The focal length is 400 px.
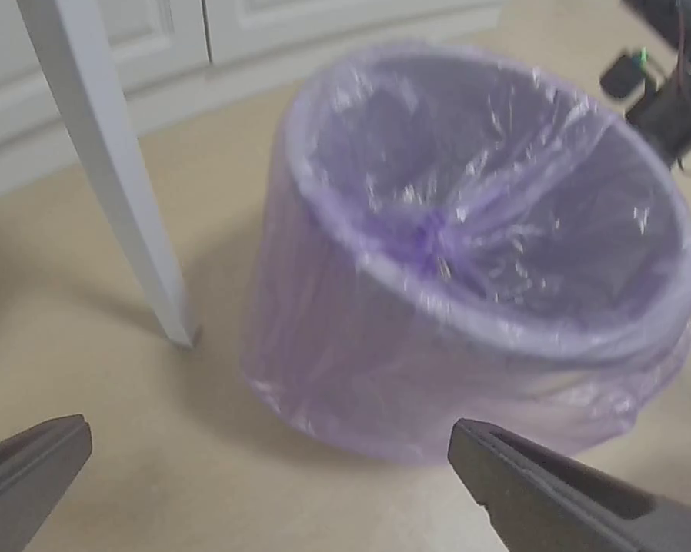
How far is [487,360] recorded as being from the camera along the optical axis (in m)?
0.142

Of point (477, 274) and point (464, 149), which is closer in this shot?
point (477, 274)

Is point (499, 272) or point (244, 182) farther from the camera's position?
point (244, 182)

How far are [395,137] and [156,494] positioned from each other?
0.330 m

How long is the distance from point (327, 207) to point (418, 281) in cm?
4.7

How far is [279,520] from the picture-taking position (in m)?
0.293

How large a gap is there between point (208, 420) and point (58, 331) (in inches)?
7.37

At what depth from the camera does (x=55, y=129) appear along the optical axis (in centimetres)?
42.5

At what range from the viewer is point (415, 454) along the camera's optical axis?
0.218 metres

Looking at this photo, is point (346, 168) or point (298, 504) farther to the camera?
point (298, 504)

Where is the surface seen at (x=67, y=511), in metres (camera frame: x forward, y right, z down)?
(0.259, -0.221, 0.208)

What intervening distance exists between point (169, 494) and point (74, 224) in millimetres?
344

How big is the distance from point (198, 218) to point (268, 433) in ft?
0.868

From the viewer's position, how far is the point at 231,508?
0.292m

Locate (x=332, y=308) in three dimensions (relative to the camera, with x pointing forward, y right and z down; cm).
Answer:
(16.3, -0.5, 1.3)

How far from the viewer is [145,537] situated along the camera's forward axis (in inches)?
10.41

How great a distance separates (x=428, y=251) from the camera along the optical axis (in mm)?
229

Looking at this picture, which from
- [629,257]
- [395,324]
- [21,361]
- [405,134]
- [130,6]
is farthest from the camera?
[130,6]

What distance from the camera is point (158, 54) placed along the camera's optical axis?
44.5cm

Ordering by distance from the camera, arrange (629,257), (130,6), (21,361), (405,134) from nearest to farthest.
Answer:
(629,257)
(405,134)
(21,361)
(130,6)

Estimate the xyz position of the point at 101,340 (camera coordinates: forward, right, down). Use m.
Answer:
(0.349, -0.238, 0.070)

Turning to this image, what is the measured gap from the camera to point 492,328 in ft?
0.450

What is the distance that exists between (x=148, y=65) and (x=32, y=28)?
0.405m
